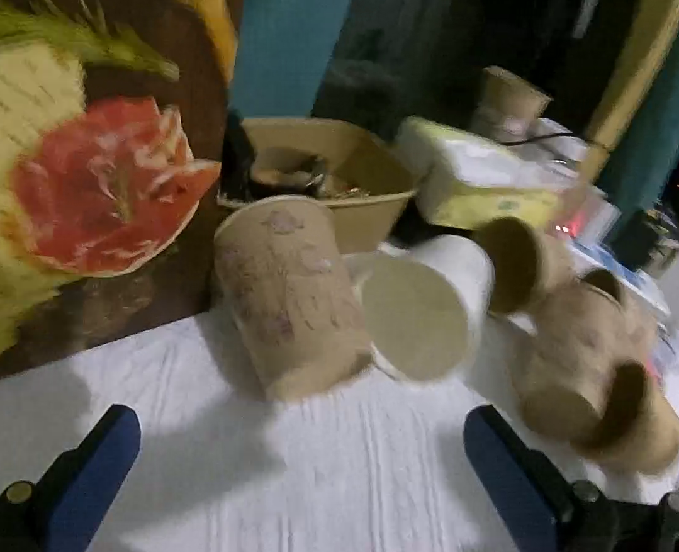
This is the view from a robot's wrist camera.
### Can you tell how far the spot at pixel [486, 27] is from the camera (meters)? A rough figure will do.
0.81 m.

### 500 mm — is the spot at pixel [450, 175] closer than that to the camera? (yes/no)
yes

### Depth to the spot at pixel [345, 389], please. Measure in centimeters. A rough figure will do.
21 cm or so.

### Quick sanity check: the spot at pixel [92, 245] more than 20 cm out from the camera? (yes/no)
no

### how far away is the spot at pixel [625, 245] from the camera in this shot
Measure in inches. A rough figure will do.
Around 16 in.

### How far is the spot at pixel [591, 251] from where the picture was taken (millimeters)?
Close to 398 mm.

